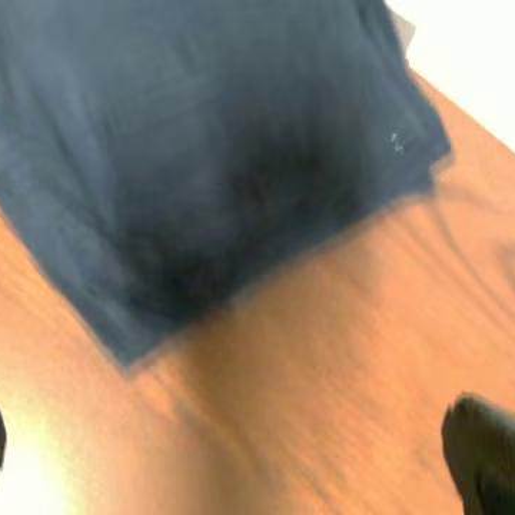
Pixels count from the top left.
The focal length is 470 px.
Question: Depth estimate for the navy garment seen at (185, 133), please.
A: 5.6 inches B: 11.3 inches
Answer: B: 11.3 inches

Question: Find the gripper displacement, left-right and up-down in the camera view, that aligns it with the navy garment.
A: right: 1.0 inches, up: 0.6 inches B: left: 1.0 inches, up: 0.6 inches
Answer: B: left: 1.0 inches, up: 0.6 inches

